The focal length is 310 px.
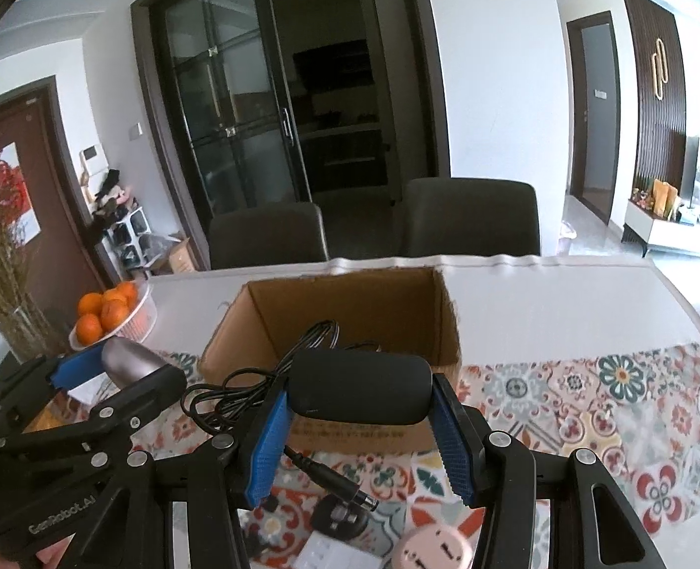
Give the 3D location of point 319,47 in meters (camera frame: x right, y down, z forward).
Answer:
(-0.355, -2.585, 2.571)

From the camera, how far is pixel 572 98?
2221mm

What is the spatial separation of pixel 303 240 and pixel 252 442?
0.684 meters

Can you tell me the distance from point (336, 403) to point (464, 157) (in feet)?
4.587

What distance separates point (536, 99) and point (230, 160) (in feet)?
5.272

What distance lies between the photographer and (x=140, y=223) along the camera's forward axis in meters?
1.669

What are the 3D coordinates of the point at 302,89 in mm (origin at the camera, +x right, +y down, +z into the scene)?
(-549, -2201, 2908)

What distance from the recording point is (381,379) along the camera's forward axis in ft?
0.323

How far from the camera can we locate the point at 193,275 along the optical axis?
2.561 ft

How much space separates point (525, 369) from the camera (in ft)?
1.183

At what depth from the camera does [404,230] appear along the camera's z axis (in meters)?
0.818

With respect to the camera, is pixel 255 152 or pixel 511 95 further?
pixel 255 152

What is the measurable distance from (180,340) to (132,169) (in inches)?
66.86

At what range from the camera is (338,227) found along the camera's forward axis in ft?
8.647

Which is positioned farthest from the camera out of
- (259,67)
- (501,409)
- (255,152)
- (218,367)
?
(255,152)

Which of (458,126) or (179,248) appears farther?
(179,248)

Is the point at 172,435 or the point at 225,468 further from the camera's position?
the point at 172,435

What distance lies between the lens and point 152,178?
5.083ft

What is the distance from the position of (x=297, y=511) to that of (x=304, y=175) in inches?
60.08

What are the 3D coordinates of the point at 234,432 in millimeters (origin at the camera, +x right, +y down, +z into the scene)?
(-35, 43, 78)

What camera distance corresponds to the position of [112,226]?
4.970 feet

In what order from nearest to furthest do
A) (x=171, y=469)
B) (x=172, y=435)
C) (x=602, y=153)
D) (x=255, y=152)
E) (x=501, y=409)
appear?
(x=171, y=469) → (x=501, y=409) → (x=172, y=435) → (x=255, y=152) → (x=602, y=153)

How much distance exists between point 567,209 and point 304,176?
8.588 feet
